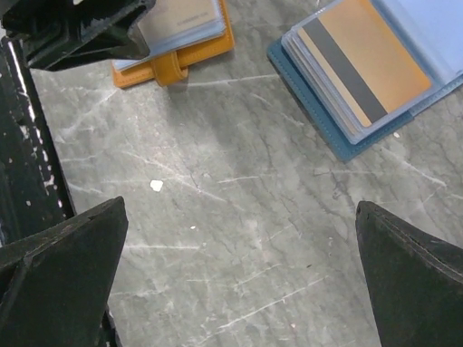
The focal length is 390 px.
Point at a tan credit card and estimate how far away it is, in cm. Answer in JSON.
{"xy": [375, 74], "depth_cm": 26.8}
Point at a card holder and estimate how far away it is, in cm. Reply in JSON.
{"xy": [437, 15], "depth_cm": 26.6}
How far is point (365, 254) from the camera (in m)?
0.14
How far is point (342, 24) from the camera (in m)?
0.28
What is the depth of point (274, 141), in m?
0.29
